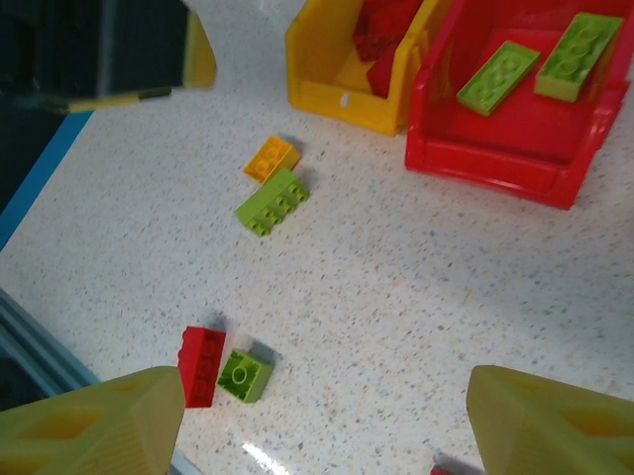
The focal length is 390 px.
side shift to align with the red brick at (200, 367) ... left: 3.9 in
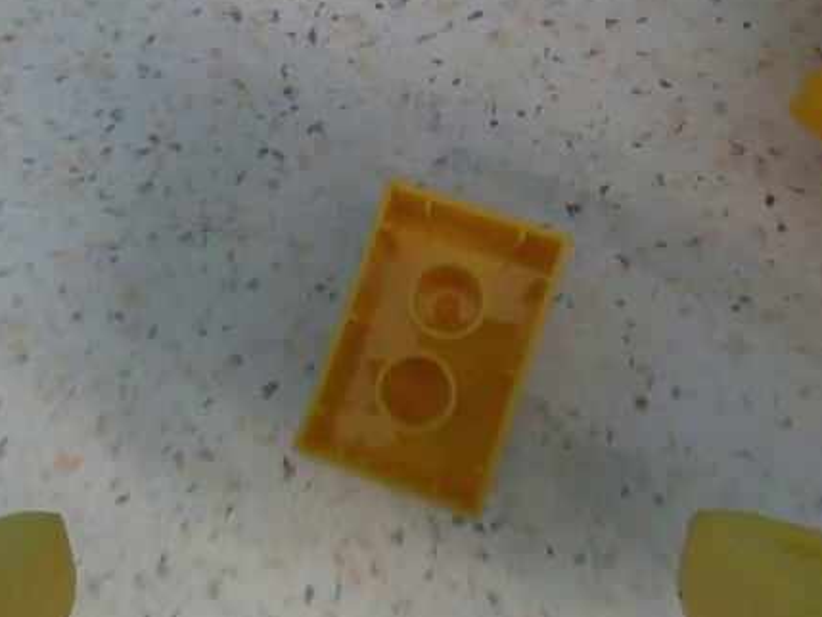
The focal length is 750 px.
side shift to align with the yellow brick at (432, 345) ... right: 0.4 in
